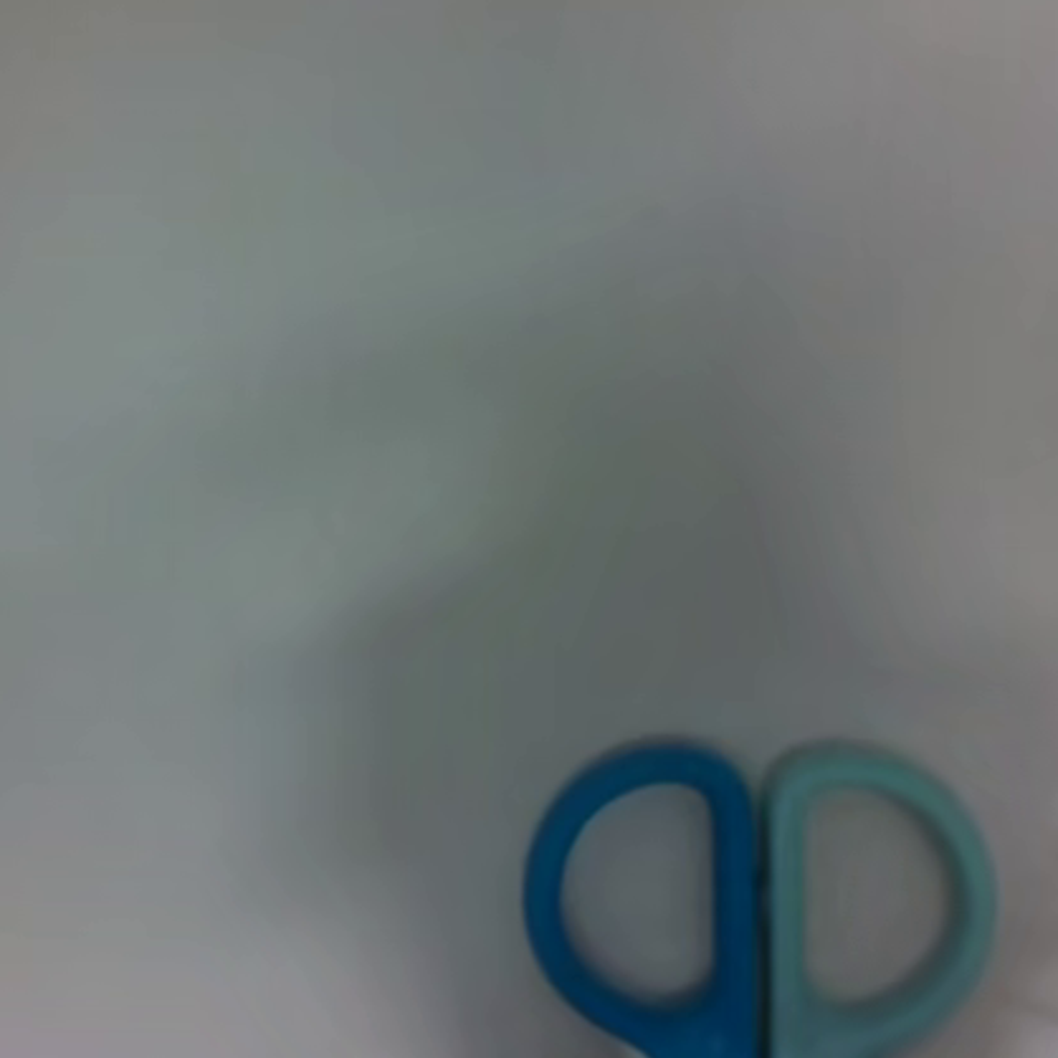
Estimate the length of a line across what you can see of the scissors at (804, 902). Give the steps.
Actual size ≈ 5.4 cm
Edges: (525, 902), (995, 902)
Size in the image = 995 - 525 = 470 px
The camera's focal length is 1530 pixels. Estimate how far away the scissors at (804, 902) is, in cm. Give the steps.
Distance = focal length · actual size / size in the image = 1530 · 5.4 / 470 = 17.6 cm
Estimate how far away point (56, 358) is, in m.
0.187
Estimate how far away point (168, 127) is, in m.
0.185
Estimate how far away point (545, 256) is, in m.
0.182
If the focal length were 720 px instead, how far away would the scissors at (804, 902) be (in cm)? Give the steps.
Distance = focal length · actual size / size in the image = 720 · 5.4 / 470 = 8.3 cm
